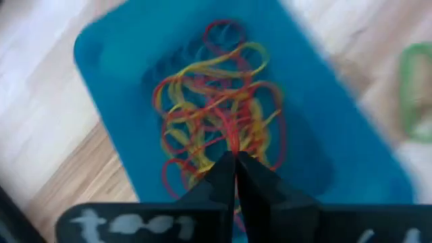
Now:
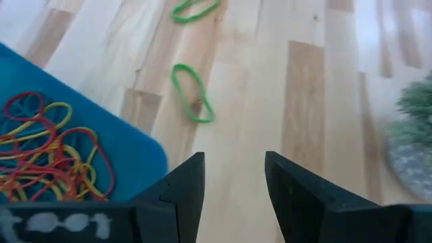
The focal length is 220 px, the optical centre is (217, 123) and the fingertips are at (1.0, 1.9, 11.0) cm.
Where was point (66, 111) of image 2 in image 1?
[262, 56]
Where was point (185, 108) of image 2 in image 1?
[404, 108]
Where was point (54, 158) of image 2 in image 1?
[238, 109]
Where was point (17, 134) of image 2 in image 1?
[210, 66]
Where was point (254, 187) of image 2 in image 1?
out of view
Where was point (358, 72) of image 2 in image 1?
out of view
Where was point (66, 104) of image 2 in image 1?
[263, 50]
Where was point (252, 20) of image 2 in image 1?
out of view
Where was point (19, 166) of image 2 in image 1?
[206, 102]
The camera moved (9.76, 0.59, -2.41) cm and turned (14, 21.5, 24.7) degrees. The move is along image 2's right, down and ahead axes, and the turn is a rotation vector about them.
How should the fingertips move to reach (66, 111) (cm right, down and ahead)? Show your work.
Match in image 1: (262, 56)
Lens distortion: small
Corrected for the turn = (262, 56) rotated by (-14, -21.5, -24.7) degrees = (160, 116)
Shift in x = 160 - 66 = 94 px
Pixels from centre = 160 - 217 = -57 px
Depth = (focal length * move right - pixels from centre * move ahead) / shift = (220 * 9.76 - (-57) * (-2.41)) / 94 = (2147.2 - 137.37) / 94 = 2009.83 / 94 = 21.4 cm
Right of the camera ≈ -14.9 cm
Down from the camera ≈ -1.3 cm
From the fingertips = (right, down, depth) - fingertips = (-14.9, -1.3, 21.4) - (1.0, 1.9, 11.0) = (-15.9, -3.2, 10.4) cm
Would closing now pinch that exact spot? no
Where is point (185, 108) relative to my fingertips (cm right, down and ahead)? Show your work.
Match in image 1: (404, 108)
Lens distortion: small
Corrected for the turn = (404, 108) rotated by (-14, -21.5, -24.7) degrees = (284, 113)
Shift in x = 284 - 185 = 99 px
Pixels from centre = 284 - 217 = 67 px
Depth = (focal length * move right - pixels from centre * move ahead) / shift = (220 * 9.76 - 67 * (-2.41)) / 99 = (2147.2 - (-161.47)) / 99 = 2308.67 / 99 = 23.3 cm
Right of the camera = (x - centre x) * depth / focal length = (185 - 217) * 23.3 / 220 = -3.4 cm
Down from the camera = (y - centre y) * depth / focal length = (108 - 123) * 23.3 / 220 = -1.6 cm
From the fingertips = (right, down, depth) - fingertips = (-3.4, -1.6, 23.3) - (1.0, 1.9, 11.0) = (-4.4, -3.5, 12.3) cm
Would closing now pinch that exact spot? no
